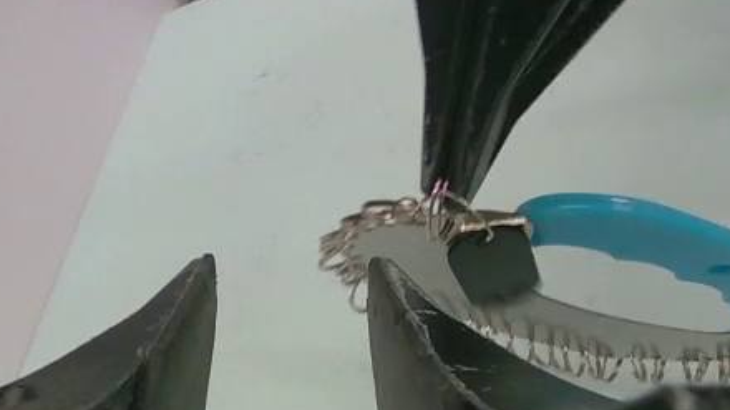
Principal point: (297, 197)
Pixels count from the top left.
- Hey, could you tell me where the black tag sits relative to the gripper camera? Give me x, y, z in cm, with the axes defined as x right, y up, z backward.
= (5.7, -2.1, -18.6)
